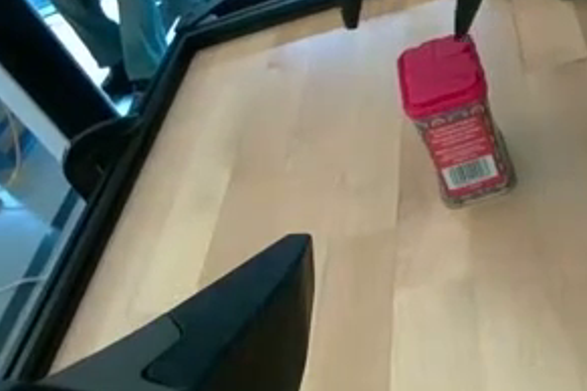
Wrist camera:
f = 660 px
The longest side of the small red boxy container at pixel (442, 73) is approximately 9.8 cm.
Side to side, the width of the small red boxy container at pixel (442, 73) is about 3.8 cm.
